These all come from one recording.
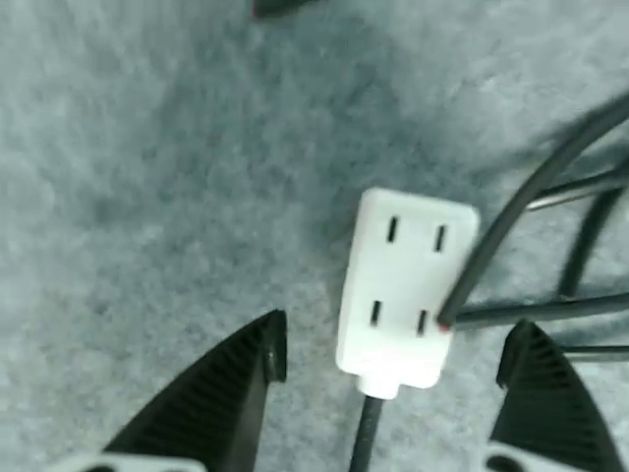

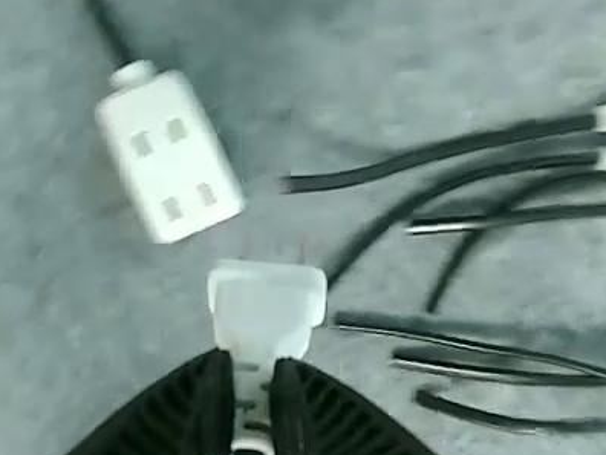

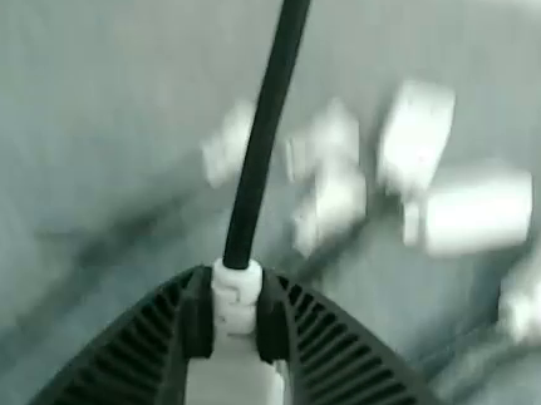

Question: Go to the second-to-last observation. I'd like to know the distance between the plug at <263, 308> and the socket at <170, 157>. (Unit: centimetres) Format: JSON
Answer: {"result_cm": 9.4}

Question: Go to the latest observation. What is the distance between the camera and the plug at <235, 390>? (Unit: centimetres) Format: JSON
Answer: {"result_cm": 13.3}

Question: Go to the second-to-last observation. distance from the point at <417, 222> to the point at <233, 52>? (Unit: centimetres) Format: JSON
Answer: {"result_cm": 8.5}

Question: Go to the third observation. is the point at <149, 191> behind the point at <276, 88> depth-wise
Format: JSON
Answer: {"result": true}

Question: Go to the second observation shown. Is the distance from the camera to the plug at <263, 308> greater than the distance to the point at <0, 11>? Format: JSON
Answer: {"result": false}

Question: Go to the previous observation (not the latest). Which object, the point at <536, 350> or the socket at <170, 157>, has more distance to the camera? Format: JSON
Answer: {"result": "point at <536, 350>"}

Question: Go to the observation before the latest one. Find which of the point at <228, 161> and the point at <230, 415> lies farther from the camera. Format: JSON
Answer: {"result": "point at <228, 161>"}

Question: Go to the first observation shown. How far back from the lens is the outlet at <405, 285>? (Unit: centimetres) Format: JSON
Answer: {"result_cm": 11.7}

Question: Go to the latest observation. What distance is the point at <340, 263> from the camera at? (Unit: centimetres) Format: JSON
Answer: {"result_cm": 26.1}

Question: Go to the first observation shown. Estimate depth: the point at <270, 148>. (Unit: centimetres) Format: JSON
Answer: {"result_cm": 12.5}

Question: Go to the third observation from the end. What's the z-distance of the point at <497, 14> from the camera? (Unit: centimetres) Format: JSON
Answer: {"result_cm": 12.3}

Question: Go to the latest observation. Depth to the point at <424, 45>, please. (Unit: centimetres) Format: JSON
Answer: {"result_cm": 34.1}

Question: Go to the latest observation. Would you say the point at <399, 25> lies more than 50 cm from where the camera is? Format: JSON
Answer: {"result": false}

